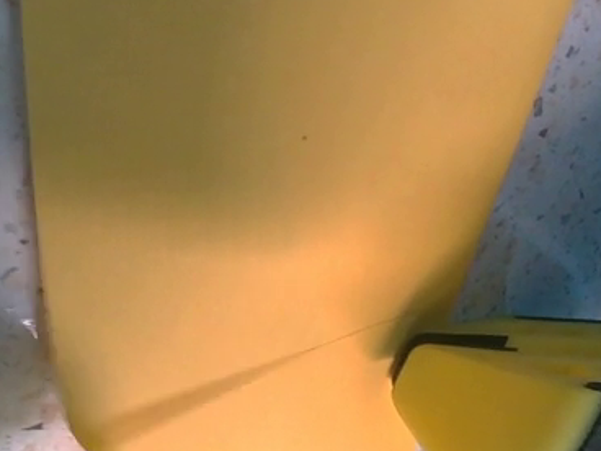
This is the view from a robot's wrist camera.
[request] Given the paper plane at pixel (275, 159) and point (498, 324), return the one farther from the camera. Use a full sentence.
[reply] Measured from the camera, the farther of the paper plane at pixel (275, 159) and point (498, 324) is point (498, 324).
[request] I want to know how far point (36, 443) is from the camera. Tell me briefly.
[reply] Measured from the camera, point (36, 443) is 3.9 inches away.
[request] Point (97, 219): less than 5.8 inches from camera? Answer yes or no.
[reply] Yes
[request] What's the range from the camera to point (74, 167)? Tell me briefly.
[reply] In camera coordinates, point (74, 167) has a depth of 3.3 inches.
[request] What's the distance to point (108, 258) from the camera position? Tell me briefly.
[reply] From the lens, point (108, 258) is about 3.6 inches away.
